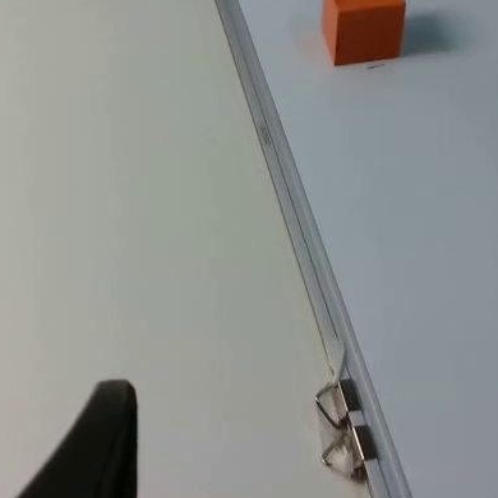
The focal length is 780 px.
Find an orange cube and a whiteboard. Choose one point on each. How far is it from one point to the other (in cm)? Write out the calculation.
Orange cube: pixel (364, 1), depth ~ 56.8 cm
Whiteboard: pixel (434, 155), depth ~ 53.5 cm
Offset across the image ~ 12.0 cm
Depth offset = 56.8 - 53.5 = 3.3 cm
Total distance = sqrt(offset across the image**2 + depth offset**2) = sqrt(12.0**2 + 3.3**2) = 12.4 cm
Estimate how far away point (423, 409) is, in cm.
41.4
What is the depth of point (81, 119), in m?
0.597
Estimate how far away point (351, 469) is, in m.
0.398
